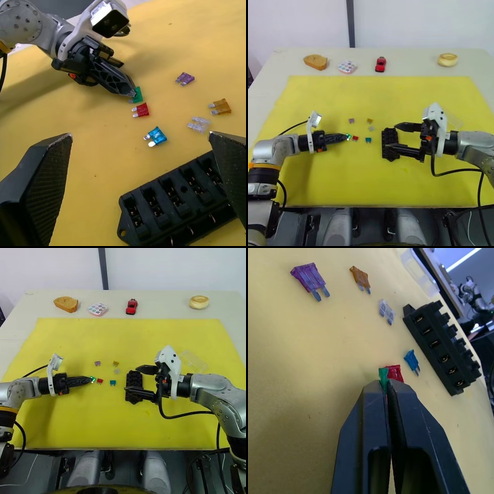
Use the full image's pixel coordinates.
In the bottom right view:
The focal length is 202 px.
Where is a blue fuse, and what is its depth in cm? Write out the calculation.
Location: (411, 360)
Endpoints: (408, 352), (417, 376)
Size in the image = √((417 − 408)² + (376 − 352)²) = 26 px
Physical size ≈ 2.3 cm
Depth = focal length × physical size ÷ size in the image = 202 × 2.3 ÷ 26 = 17.9 cm
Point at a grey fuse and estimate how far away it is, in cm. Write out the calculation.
Location: (385, 309)
Endpoints: (379, 303), (393, 321)
Size in the image = √((393 − 379)² + (321 − 303)²) = 23 px
Physical size ≈ 2.3 cm
Depth = focal length × physical size ÷ size in the image = 202 × 2.3 ÷ 23 = 20.2 cm
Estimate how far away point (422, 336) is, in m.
0.22
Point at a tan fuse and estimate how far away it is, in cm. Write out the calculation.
Location: (360, 277)
Endpoints: (356, 267), (369, 293)
Size in the image = √((369 − 356)² + (293 − 267)²) = 29 px
Physical size ≈ 2.5 cm
Depth = focal length × physical size ÷ size in the image = 202 × 2.5 ÷ 29 = 17.4 cm
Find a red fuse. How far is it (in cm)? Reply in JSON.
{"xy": [394, 372], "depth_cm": 13.6}
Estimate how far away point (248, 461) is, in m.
0.06
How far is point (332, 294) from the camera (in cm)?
13.6
